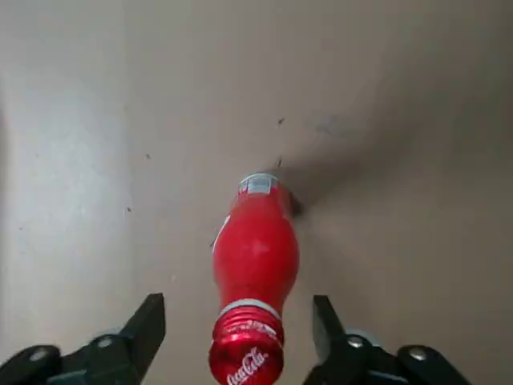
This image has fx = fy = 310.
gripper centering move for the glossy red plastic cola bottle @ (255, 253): right 7mm, then up 25mm
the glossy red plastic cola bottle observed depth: 154mm
